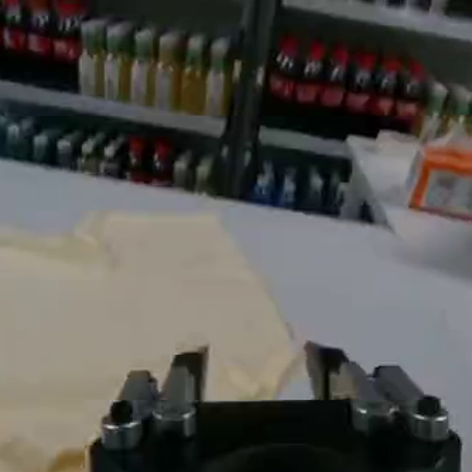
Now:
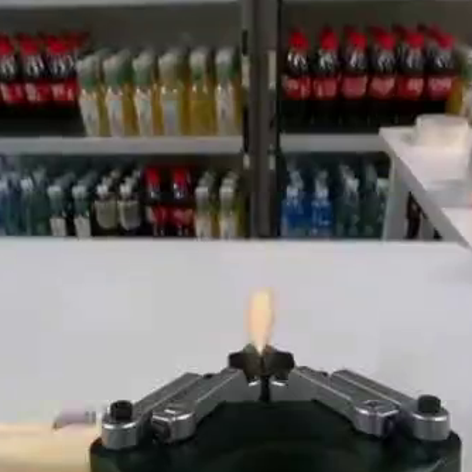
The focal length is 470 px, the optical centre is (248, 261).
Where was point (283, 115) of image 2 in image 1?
[265, 109]
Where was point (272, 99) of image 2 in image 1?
[257, 93]
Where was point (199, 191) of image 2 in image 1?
[178, 166]
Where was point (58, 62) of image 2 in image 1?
[64, 20]
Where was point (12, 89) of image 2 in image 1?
[14, 36]
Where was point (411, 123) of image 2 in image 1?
[374, 135]
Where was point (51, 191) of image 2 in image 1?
[37, 140]
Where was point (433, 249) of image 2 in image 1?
[367, 230]
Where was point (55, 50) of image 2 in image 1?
[62, 7]
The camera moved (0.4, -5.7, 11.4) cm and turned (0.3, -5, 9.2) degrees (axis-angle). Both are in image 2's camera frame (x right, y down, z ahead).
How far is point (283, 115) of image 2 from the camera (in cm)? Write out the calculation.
Match in image 1: (265, 109)
Lens distortion: small
Without the rotation = (265, 109) rotated by (-0.3, 5, -9.2) degrees = (282, 107)
Shift in y = 107 - 115 = -8 px, too small to triangulate
Depth by eye: about 122.1 cm
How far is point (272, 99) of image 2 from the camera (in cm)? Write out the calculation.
Match in image 1: (257, 93)
Lens distortion: small
Without the rotation = (257, 93) rotated by (-0.3, 5, -9.2) degrees = (271, 93)
Shift in y = 93 - 99 = -6 px, too small to triangulate
Depth by eye: about 111.1 cm
